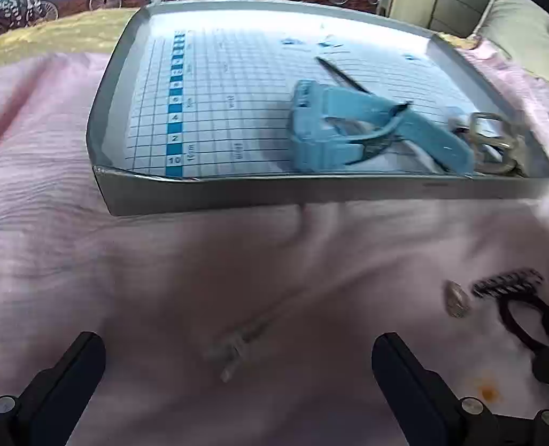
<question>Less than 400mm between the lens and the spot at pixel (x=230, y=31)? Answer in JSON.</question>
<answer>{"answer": true}</answer>
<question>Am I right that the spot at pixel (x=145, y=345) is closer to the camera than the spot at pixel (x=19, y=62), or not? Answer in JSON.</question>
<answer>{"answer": true}</answer>
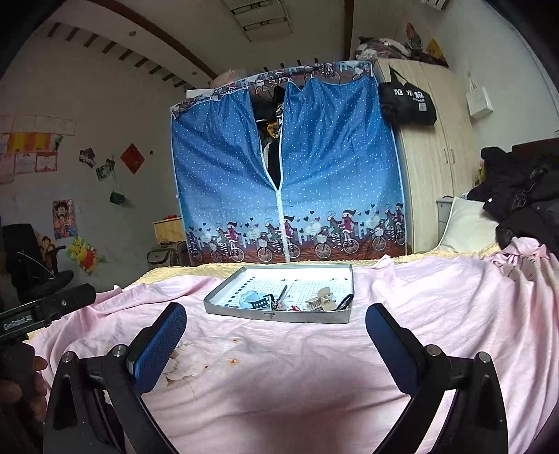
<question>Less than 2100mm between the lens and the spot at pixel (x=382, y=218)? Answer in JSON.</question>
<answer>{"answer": true}</answer>
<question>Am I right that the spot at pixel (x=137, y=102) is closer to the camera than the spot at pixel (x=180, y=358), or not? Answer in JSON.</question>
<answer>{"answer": false}</answer>
